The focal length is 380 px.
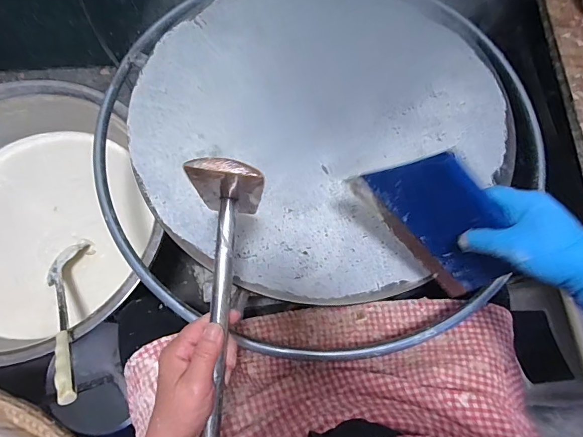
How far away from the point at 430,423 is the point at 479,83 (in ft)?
1.68

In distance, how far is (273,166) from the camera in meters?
0.57

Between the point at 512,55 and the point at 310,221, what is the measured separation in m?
0.79

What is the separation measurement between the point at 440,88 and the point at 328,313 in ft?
1.32

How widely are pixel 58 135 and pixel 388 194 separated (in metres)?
0.78

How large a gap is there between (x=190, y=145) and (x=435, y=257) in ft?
1.23

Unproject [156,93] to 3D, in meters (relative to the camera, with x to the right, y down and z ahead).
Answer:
(-0.208, -0.192, 0.595)

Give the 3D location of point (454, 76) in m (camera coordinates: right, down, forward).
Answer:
(0.264, -0.229, 0.632)

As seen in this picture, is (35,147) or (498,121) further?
(35,147)

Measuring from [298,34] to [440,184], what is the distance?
40.9cm

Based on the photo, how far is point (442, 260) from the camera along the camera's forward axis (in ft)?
1.45

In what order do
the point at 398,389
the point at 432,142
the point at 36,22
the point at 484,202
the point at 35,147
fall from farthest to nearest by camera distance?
the point at 36,22, the point at 35,147, the point at 432,142, the point at 398,389, the point at 484,202

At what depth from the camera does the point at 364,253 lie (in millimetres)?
525

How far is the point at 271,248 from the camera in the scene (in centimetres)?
52.2

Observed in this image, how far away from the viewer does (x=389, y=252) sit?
1.727 ft

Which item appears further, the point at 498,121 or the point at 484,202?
the point at 498,121

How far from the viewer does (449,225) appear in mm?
400

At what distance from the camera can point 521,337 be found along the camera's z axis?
0.90 m

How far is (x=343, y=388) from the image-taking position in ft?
1.74

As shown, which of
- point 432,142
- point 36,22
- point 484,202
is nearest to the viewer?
point 484,202

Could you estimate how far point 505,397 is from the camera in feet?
1.71

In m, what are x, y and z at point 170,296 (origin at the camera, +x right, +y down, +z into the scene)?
(-0.171, 0.110, 0.537)

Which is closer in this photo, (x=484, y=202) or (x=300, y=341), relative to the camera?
(x=484, y=202)
